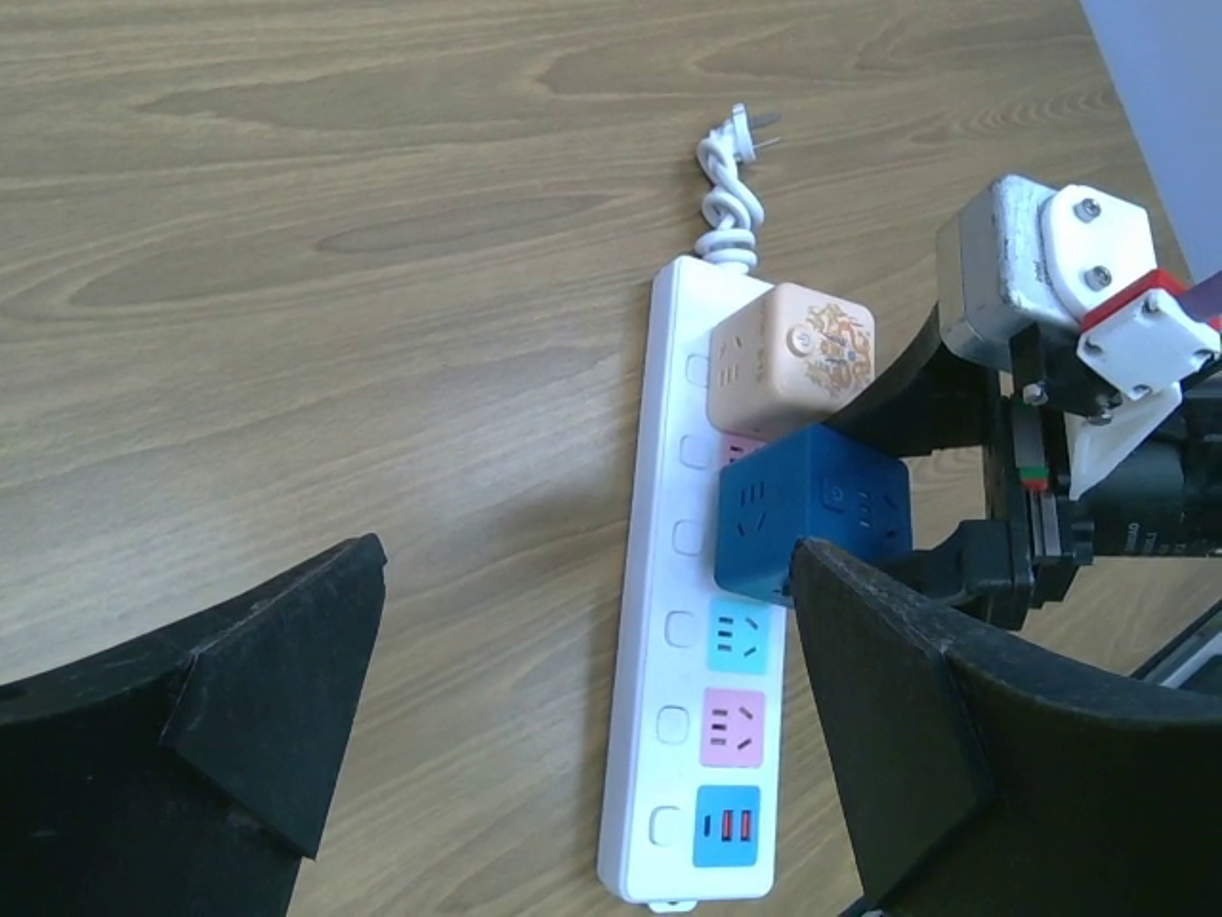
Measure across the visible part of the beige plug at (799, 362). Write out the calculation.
Real size ≈ 7.5 cm
Endpoints: (709, 362), (873, 362)
Apparent size = 873 - 709 = 164 px
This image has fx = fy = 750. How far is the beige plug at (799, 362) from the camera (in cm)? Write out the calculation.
Depth = focal length * real size / apparent size = 750 * 7.5 / 164 = 34.3 cm
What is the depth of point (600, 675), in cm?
35.0
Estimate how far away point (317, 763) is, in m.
0.118
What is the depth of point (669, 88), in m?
0.432
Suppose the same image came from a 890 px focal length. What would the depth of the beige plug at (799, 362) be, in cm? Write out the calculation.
Depth = focal length * real size / apparent size = 890 * 7.5 / 164 = 40.7 cm
